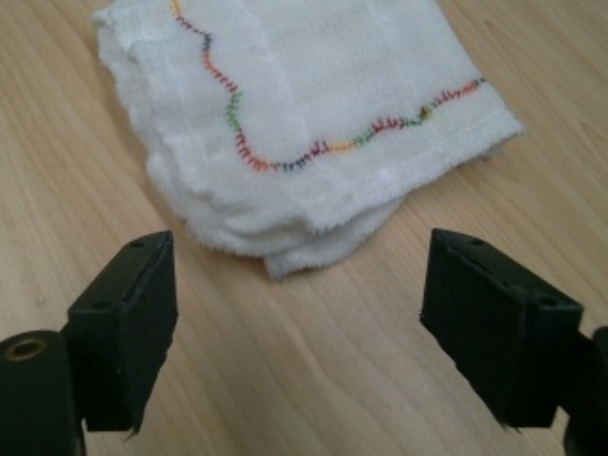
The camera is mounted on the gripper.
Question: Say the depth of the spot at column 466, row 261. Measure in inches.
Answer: 3.3 inches

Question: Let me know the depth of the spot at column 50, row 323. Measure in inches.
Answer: 4.9 inches

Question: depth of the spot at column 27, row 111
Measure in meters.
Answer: 0.149 meters

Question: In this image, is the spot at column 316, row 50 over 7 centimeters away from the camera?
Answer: Yes

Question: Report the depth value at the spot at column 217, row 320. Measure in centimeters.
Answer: 13.9 centimeters

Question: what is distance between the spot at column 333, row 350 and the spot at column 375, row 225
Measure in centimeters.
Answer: 5.0 centimeters

